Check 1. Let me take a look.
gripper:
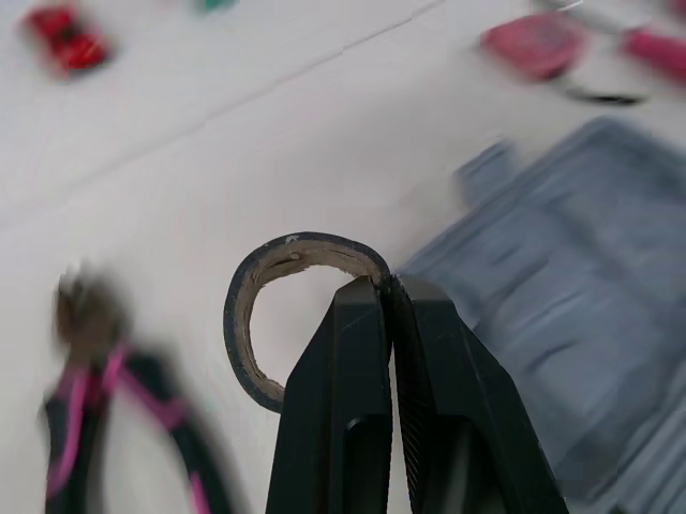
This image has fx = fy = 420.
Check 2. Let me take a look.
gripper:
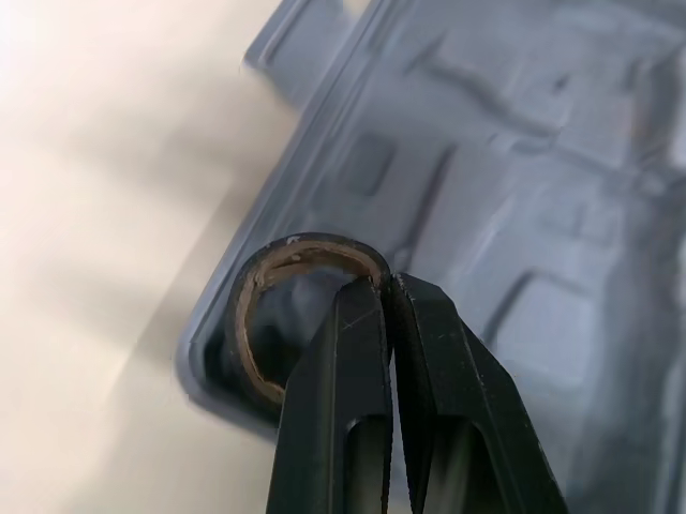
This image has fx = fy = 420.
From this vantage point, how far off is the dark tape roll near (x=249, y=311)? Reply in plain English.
The range from the camera to the dark tape roll near (x=249, y=311) is 9.7 cm.
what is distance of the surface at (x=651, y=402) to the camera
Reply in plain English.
The camera sees the surface at (x=651, y=402) at a depth of 10.5 cm.
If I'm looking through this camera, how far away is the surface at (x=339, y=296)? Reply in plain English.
The camera is separated from the surface at (x=339, y=296) by 8.1 cm.
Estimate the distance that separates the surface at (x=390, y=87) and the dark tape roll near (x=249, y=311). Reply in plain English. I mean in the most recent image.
As the crow flies, the surface at (x=390, y=87) to the dark tape roll near (x=249, y=311) is 9.1 cm.
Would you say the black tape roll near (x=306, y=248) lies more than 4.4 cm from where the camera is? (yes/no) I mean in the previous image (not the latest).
Yes
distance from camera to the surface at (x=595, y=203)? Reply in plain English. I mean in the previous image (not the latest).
Judging by eye, the surface at (x=595, y=203) is 23.2 cm from the camera.
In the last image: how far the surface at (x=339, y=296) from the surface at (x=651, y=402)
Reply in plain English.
The 3D distance between the surface at (x=339, y=296) and the surface at (x=651, y=402) comes to 8.7 cm.
